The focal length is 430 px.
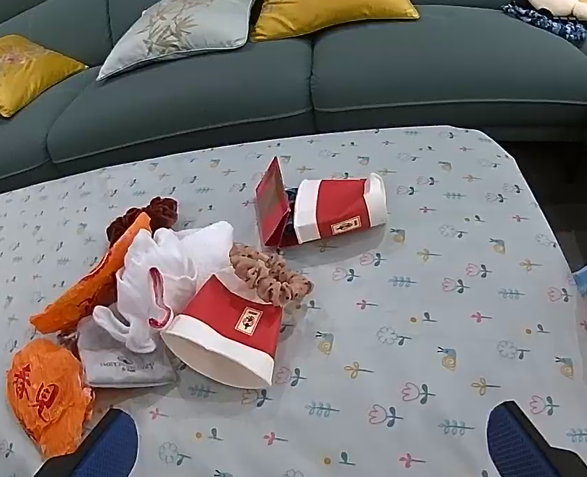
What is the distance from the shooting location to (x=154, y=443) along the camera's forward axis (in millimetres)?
289

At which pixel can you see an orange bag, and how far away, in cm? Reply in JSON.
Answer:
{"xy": [46, 394], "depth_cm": 30.6}

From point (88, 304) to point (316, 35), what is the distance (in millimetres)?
932

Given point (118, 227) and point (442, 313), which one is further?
point (118, 227)

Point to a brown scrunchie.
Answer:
[270,275]

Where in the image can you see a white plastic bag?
[161, 268]

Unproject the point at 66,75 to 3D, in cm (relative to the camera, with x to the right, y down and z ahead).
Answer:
(-79.2, -58.5, 128.3)

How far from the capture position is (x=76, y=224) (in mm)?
521

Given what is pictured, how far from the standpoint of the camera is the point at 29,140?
3.312 feet

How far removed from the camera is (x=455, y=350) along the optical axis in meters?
0.30

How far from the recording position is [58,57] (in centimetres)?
127.7

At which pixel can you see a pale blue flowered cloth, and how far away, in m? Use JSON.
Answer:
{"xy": [378, 457], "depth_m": 0.257}

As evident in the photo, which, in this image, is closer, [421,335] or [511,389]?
[511,389]

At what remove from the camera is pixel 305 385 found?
1.010 feet

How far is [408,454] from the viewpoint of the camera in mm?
254

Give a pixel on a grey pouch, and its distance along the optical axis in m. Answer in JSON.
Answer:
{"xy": [126, 364], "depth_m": 0.325}

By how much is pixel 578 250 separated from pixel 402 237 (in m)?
0.77

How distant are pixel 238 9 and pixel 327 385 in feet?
3.46

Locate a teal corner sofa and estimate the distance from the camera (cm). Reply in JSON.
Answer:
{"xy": [378, 66], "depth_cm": 86.8}

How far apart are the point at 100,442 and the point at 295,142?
0.51 metres

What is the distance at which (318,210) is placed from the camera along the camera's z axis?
0.40 metres

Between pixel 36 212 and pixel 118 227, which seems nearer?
pixel 118 227

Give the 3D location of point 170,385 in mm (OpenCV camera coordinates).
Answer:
(-101, 118, 326)
